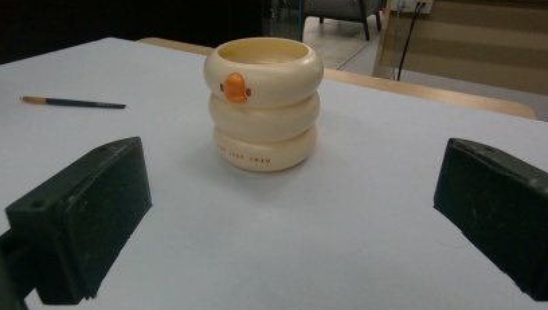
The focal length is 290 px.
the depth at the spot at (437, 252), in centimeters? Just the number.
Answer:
19.4
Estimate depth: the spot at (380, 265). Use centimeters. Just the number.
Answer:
18.8
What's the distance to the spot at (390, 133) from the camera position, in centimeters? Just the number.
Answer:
32.5
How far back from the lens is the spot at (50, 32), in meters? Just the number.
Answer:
1.106
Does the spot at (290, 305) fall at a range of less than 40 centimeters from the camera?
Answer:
yes
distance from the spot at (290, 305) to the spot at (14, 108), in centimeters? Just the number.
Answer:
43.5
